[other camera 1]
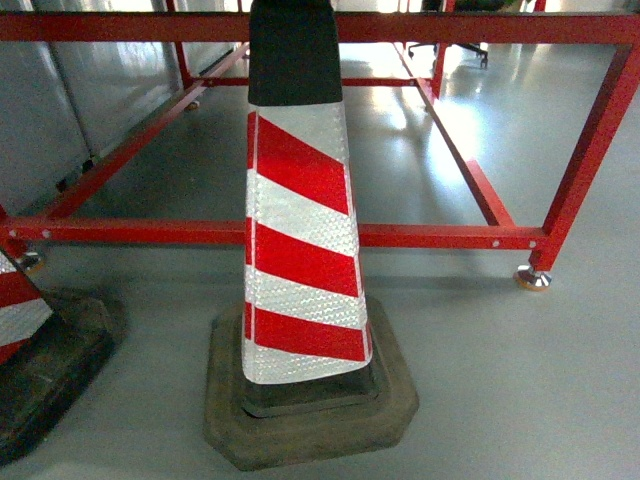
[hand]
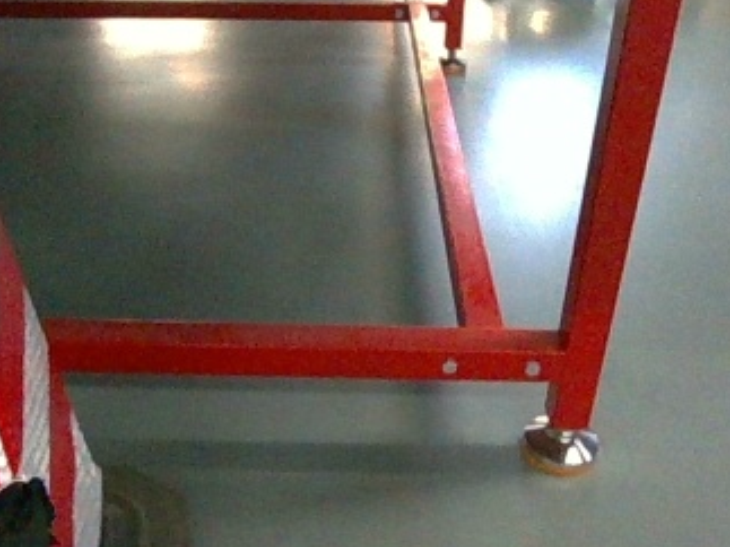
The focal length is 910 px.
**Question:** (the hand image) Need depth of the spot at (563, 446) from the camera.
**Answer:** 914 mm or so.

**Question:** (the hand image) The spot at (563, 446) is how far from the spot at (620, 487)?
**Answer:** Just about 67 mm.

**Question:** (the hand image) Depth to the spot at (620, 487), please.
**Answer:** It's 905 mm away.

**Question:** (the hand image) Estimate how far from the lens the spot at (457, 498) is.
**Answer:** Around 887 mm.

